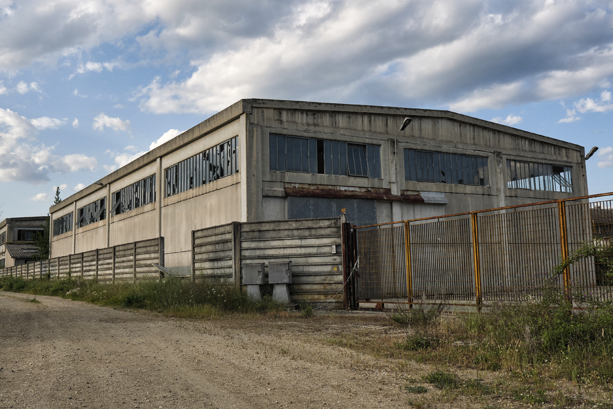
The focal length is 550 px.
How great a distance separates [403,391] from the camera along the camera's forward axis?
211 inches

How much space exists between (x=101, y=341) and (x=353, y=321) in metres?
5.02

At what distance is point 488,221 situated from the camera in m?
10.9

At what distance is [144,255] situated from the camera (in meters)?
21.0

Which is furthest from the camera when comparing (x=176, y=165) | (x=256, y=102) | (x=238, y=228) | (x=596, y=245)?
(x=176, y=165)

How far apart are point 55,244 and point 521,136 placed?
39116 mm

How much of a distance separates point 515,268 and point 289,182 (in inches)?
440

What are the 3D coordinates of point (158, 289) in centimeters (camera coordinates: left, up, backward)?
(434, -249, -1598)

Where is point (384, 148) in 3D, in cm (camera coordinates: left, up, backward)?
(-317, 229, -2238)

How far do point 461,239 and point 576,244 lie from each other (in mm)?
3134

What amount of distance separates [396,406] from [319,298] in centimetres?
964

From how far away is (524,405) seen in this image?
15.8 ft

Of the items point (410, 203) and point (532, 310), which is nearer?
point (532, 310)

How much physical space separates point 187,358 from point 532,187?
925 inches

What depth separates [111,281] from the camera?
23488mm

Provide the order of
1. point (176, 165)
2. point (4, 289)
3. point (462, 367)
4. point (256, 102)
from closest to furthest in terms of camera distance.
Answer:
point (462, 367) → point (256, 102) → point (176, 165) → point (4, 289)

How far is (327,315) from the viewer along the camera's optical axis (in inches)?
501

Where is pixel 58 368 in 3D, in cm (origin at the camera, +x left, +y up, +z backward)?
(300, -199, -662)

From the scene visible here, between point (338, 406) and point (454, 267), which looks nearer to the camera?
point (338, 406)

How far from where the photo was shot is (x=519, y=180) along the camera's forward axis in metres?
26.6

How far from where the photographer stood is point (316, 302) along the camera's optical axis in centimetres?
1442

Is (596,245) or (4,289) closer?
(596,245)

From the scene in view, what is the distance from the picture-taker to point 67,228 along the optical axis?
44073 millimetres
